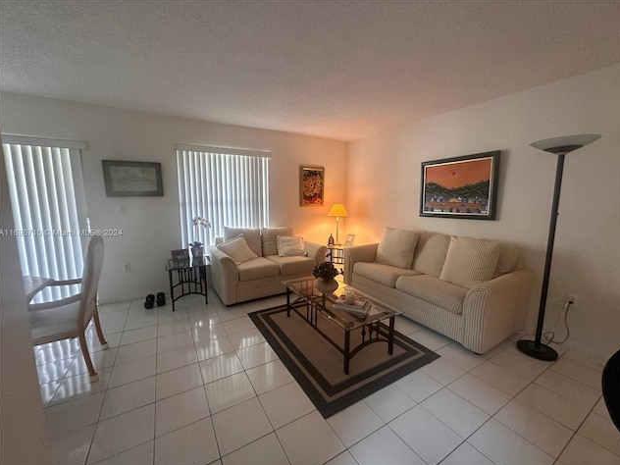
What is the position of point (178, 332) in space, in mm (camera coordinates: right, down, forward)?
(-1333, 1004, 2504)

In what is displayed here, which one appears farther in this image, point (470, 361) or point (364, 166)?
point (364, 166)

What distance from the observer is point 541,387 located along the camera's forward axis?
1771 mm

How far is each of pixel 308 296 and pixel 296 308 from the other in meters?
0.56

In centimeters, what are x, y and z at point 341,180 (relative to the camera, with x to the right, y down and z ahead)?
(61, -98, 474)

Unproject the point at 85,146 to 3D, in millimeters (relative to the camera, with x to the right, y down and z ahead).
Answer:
(-2576, -986, 2862)

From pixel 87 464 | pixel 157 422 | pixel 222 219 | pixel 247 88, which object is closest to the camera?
pixel 87 464

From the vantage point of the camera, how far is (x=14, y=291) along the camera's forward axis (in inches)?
29.6

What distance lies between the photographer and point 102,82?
2308mm

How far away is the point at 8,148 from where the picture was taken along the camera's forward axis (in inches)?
102

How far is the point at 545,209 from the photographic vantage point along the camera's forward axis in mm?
2335

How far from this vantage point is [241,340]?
234 cm

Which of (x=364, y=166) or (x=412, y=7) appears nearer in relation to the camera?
(x=412, y=7)

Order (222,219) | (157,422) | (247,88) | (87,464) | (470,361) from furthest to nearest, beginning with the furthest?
(222,219), (247,88), (470,361), (157,422), (87,464)

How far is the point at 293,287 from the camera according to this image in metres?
2.62

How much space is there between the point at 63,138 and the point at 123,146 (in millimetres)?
528

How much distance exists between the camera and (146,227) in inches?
130

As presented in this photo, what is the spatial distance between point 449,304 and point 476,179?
59.4 inches

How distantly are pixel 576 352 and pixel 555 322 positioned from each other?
0.27m

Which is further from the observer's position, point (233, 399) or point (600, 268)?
point (600, 268)

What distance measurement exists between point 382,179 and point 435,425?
3.26 meters

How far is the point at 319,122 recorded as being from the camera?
346cm

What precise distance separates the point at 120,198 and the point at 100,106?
1.06 metres
